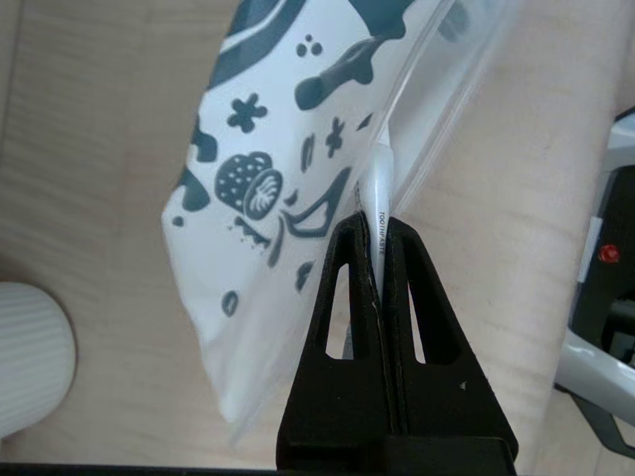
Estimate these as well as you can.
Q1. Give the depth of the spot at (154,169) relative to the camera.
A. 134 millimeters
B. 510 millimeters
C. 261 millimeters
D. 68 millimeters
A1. C.

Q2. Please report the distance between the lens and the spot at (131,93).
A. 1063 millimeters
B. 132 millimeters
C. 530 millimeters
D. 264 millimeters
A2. D.

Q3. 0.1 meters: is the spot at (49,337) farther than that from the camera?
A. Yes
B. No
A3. A.

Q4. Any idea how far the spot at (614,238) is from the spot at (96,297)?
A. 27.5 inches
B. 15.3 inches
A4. A.

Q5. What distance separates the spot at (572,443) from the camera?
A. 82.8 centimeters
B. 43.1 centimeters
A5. A.

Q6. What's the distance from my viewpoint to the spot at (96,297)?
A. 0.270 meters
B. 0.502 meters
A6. A.

